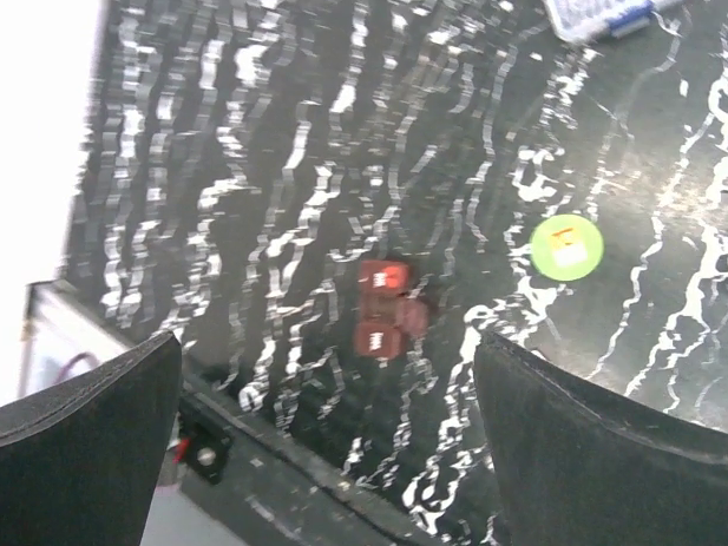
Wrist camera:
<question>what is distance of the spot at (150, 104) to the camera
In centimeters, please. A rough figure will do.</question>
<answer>The spot at (150, 104) sits about 60 cm away.</answer>
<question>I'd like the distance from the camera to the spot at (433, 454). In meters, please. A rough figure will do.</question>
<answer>That's 0.47 m.</answer>
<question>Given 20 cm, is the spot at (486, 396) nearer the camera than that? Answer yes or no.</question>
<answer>Yes.</answer>
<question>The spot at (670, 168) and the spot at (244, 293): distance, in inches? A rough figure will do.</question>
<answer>Just about 16 in.</answer>
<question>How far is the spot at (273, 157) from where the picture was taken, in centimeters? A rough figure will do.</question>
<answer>About 52 cm.</answer>
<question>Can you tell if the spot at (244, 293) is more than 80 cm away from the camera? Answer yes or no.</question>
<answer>No.</answer>
